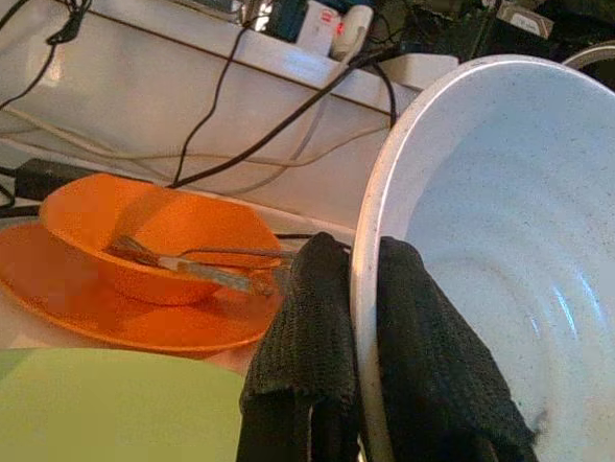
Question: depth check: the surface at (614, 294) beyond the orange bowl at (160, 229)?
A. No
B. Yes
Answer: A

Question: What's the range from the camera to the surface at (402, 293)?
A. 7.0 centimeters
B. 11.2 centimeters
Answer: A

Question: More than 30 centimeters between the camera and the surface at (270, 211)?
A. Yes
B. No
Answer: A

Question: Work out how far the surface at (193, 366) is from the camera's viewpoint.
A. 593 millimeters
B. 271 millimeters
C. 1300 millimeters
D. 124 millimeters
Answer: B

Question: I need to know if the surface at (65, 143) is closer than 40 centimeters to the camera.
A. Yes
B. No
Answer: B

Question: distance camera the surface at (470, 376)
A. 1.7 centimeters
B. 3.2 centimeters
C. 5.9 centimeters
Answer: C

